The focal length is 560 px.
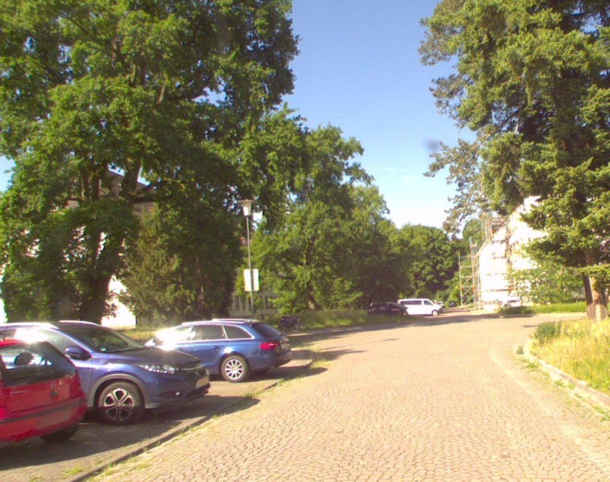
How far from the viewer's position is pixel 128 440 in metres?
8.01

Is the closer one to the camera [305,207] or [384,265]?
[305,207]

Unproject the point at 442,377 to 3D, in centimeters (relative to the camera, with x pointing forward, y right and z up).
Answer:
(1093, 284, -275)

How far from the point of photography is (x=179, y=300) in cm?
4837

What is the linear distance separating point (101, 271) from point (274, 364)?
66.8 ft

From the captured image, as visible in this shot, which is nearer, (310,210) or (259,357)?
(259,357)

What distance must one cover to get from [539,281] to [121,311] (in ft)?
135

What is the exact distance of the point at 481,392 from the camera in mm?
8846

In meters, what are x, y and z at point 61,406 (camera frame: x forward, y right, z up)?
(7.50, -2.88, -2.04)

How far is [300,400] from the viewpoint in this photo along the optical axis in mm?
9970

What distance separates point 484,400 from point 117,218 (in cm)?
2343

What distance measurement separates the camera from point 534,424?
6.38 m

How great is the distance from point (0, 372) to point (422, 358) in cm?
1084

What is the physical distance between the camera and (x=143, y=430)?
871 cm

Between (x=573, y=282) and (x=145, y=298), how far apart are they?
3548 centimetres

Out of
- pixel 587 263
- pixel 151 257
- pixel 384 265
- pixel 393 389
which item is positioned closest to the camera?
pixel 393 389

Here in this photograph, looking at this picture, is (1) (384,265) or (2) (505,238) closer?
(2) (505,238)

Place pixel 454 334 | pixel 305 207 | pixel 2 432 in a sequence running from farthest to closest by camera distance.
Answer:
pixel 305 207 → pixel 454 334 → pixel 2 432

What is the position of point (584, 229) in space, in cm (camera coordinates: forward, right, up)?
(1754, 945, 48)

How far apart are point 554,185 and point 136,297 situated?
37.9m

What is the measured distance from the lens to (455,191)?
1008 inches

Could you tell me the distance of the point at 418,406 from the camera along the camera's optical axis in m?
8.01

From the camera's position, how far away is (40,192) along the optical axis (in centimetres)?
3314
